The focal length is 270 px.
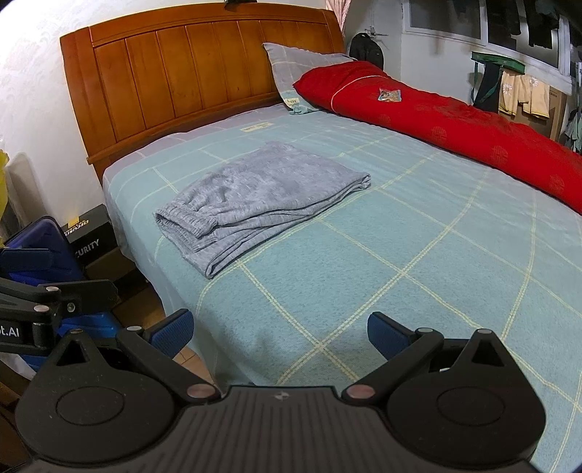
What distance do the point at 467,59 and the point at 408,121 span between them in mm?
1864

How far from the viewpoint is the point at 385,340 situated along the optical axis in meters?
0.110

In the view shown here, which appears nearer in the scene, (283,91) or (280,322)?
(280,322)

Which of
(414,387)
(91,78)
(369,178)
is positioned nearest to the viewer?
(414,387)

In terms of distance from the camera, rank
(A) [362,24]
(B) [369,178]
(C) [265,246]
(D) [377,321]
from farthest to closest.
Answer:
(A) [362,24] → (B) [369,178] → (C) [265,246] → (D) [377,321]

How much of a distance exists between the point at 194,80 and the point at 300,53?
0.537 metres

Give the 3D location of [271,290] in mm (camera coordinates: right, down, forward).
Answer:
(-13, 47, 317)

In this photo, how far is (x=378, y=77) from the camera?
36.29 inches

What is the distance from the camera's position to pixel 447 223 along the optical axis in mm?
388

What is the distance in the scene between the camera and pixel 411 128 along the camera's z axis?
28.17 inches

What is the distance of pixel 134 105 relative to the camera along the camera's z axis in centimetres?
76.8

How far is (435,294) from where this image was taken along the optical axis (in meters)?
0.284

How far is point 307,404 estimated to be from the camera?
53 millimetres

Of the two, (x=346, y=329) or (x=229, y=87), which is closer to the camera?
(x=346, y=329)

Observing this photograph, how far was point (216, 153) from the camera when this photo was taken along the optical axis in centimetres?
66.8

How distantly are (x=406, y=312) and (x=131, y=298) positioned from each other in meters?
1.085

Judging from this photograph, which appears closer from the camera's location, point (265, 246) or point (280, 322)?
point (280, 322)

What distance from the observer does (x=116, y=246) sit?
0.878m

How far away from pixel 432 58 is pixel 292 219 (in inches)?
99.37

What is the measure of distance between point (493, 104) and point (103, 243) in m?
2.218

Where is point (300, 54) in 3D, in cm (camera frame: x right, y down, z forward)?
(8.2, -93.0, 103.5)

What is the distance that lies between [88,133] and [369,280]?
98.1 cm

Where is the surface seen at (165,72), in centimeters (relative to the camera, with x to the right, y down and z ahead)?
(-44.4, -67.3, 78.6)
